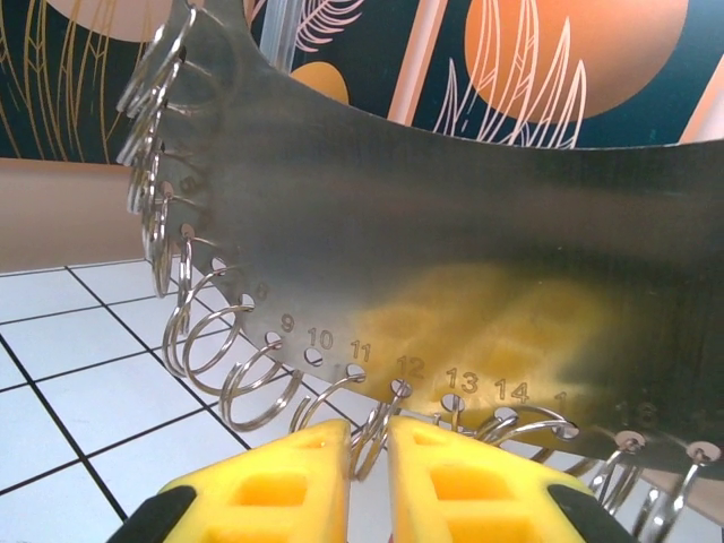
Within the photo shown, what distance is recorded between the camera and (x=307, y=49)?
72.1 cm

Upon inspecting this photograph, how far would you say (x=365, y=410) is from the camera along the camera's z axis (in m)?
0.45

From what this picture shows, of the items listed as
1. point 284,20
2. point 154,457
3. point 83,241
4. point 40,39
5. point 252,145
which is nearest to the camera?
point 252,145

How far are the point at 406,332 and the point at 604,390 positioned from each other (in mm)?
34

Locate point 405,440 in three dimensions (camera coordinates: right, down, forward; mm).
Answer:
(8, 29, 77)

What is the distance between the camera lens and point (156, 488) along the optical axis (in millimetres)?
309

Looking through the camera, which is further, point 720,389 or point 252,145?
point 252,145

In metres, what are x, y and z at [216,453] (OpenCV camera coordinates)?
(-0.114, 0.139, 0.350)

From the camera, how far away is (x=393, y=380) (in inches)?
3.51

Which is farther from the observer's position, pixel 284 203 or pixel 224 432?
pixel 224 432

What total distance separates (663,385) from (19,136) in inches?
26.46

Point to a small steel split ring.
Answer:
(370, 430)

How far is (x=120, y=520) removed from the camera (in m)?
0.28

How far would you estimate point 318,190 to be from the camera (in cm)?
8.2

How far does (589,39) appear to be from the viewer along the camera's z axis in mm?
474

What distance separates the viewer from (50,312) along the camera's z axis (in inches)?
17.99

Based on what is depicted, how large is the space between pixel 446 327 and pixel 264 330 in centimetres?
3.9

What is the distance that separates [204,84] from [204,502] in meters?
0.07
